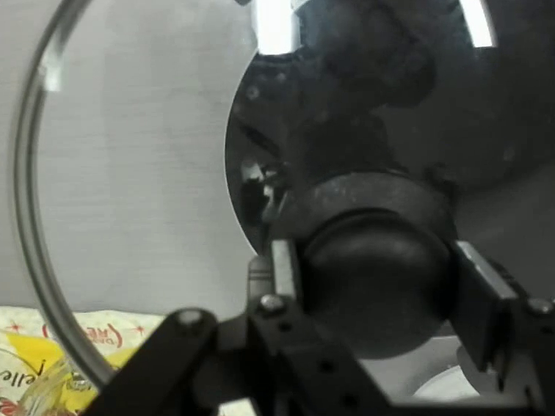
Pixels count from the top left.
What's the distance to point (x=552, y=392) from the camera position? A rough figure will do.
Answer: approximately 4 inches
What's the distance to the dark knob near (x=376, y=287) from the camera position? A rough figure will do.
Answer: approximately 6 inches
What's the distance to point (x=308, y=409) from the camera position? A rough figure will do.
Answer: approximately 4 inches
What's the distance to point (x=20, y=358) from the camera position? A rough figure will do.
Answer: approximately 26 inches
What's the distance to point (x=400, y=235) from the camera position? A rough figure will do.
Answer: approximately 6 inches
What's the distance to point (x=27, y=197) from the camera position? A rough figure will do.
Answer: approximately 8 inches
